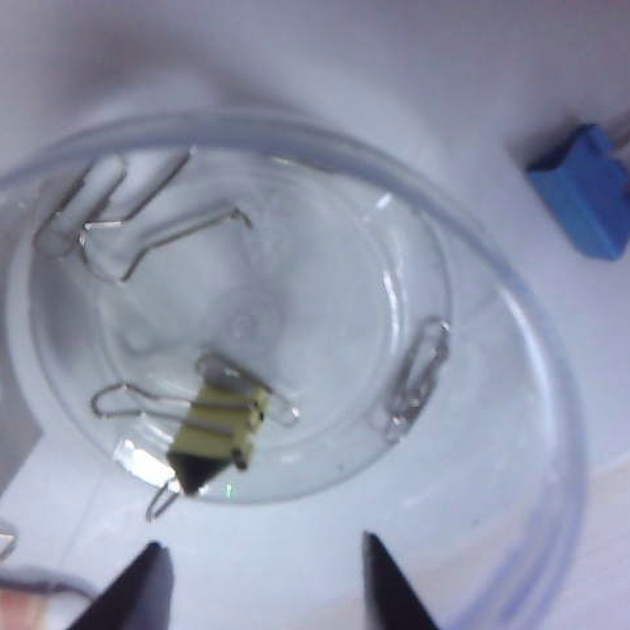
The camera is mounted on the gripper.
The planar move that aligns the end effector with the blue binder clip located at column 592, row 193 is 6.6 centimeters right and 4.0 centimeters up.
